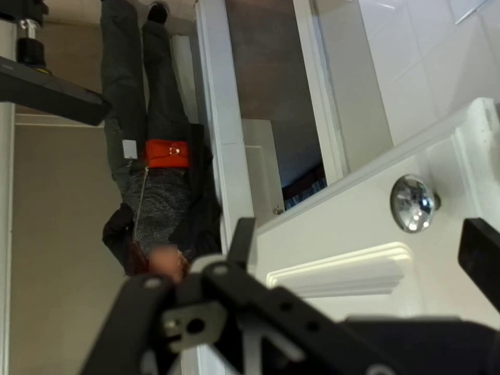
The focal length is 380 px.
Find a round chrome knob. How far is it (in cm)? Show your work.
Position in the image: (412, 203)
Edge pixels: (393, 185), (430, 223)
Span in the image = √((430 − 393)² + (223 − 185)²) = 53 px
Actual span ≈ 2.9 cm
Distance = focal length × actual span ÷ span in the image = 380 × 2.9 ÷ 53 = 20.8 cm
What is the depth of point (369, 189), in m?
0.267
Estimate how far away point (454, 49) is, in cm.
58.9
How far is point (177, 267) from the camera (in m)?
1.704
